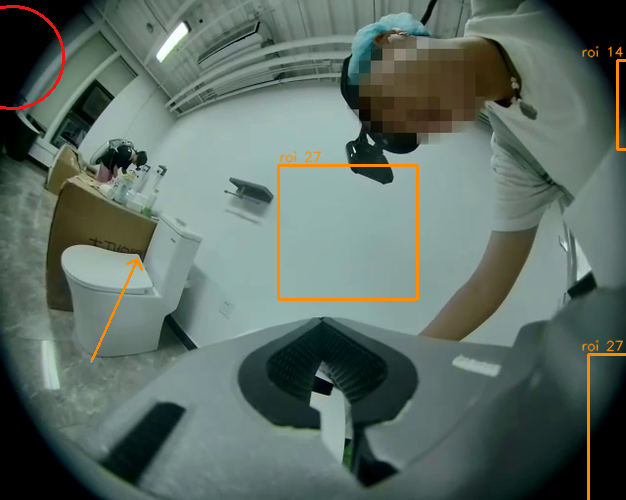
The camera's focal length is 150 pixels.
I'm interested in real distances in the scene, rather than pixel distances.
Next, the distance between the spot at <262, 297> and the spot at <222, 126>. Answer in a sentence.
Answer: Measured point to point, the spot at <262, 297> and the spot at <222, 126> are 1871 mm apart.
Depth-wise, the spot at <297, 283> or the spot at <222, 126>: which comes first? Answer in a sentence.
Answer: Between the spot at <222, 126> and the spot at <297, 283>, the nearer to the camera turns out to be the spot at <297, 283>.
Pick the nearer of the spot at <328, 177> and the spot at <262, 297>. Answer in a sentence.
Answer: Out of the spot at <328, 177> and the spot at <262, 297>, closest to the camera is the spot at <262, 297>.
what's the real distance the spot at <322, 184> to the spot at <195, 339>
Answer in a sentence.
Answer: The 3D distance between the spot at <322, 184> and the spot at <195, 339> comes to 1195 mm.
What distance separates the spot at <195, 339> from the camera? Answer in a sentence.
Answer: The z-distance from the camera to the spot at <195, 339> is 655 mm.
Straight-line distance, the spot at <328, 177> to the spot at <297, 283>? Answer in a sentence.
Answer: In the real scene, the spot at <328, 177> and the spot at <297, 283> are separated by 570 mm, point to point.
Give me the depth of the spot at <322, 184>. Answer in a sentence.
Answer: The depth of the spot at <322, 184> is 751 mm.
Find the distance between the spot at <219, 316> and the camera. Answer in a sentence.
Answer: In camera coordinates, the spot at <219, 316> has a depth of 665 mm.
